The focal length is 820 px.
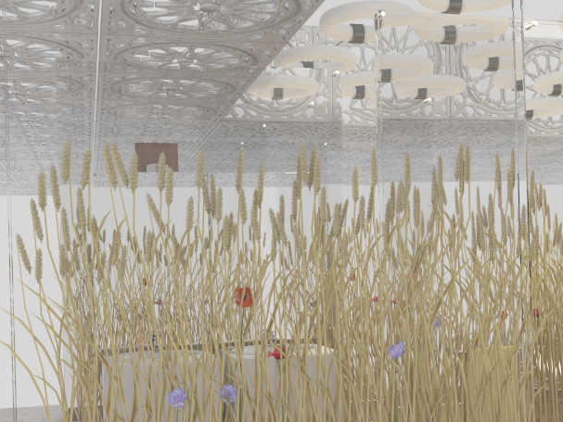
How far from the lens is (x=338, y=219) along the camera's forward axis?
282 cm

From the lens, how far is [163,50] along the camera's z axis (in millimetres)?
2730

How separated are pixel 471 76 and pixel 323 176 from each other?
67 centimetres

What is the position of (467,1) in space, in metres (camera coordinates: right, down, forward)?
(0.67, -0.75, 2.99)

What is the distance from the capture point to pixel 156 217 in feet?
8.80

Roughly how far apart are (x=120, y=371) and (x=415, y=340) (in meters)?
1.01

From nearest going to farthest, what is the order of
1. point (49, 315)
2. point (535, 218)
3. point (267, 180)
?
point (49, 315) → point (267, 180) → point (535, 218)

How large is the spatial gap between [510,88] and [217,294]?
1308mm

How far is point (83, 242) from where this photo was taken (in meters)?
2.63

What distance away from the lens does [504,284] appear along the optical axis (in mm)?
2948

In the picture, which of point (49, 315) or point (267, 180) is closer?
point (49, 315)

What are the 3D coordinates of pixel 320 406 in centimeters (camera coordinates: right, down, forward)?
(13, 67, 276)

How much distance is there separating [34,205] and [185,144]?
512 millimetres

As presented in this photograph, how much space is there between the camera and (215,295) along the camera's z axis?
271cm

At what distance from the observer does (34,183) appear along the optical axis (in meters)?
2.61

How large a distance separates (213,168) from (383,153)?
0.60 metres

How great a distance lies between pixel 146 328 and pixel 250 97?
837mm

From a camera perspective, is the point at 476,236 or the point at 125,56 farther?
the point at 476,236

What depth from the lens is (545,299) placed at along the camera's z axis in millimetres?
4365

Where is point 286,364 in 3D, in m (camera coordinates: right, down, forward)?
(0.02, 0.51, 2.75)

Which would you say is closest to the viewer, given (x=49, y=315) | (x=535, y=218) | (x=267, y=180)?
(x=49, y=315)

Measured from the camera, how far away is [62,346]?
8.49 ft

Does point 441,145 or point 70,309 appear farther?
point 441,145
